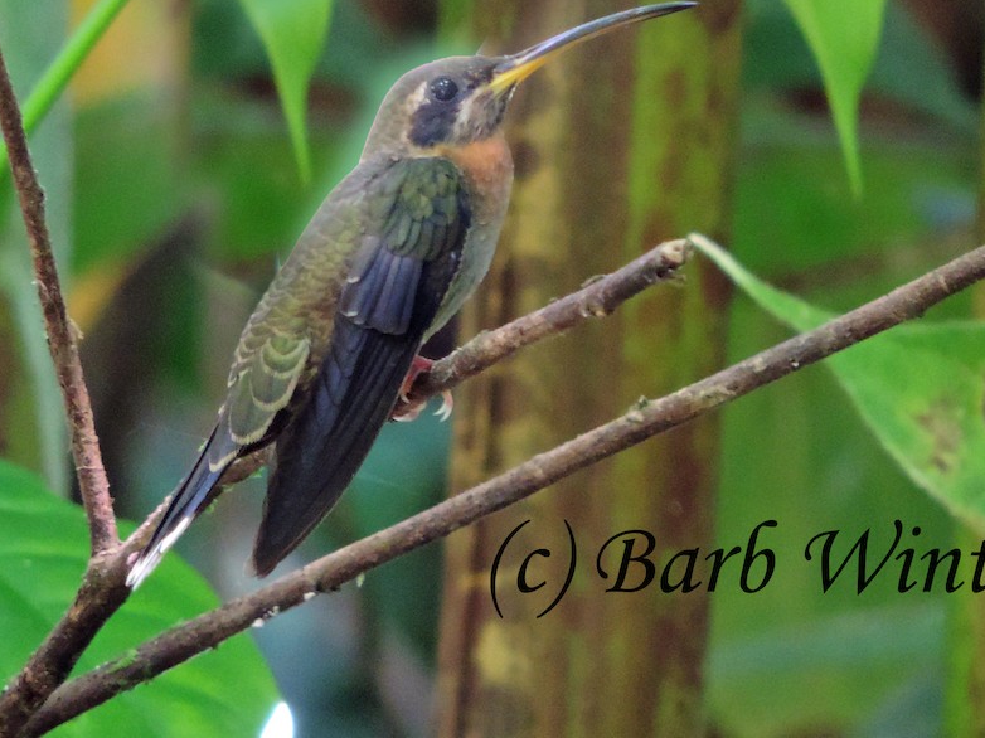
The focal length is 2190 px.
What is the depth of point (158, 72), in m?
0.432
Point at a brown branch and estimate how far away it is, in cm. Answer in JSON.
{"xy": [25, 176], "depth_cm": 27.7}
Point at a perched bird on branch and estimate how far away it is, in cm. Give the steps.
Pixel: (369, 296)
Edges: (134, 586), (627, 10)
Apparent size = sqrt((627 - 134)^2 + (586 - 10)^2) = 758 px
Physical size ≈ 11.1 cm
Depth = focal length * physical size / apparent size = 2190 * 11.1 / 758 = 32.1 cm
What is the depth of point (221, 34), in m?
0.425
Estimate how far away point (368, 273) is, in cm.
32.0
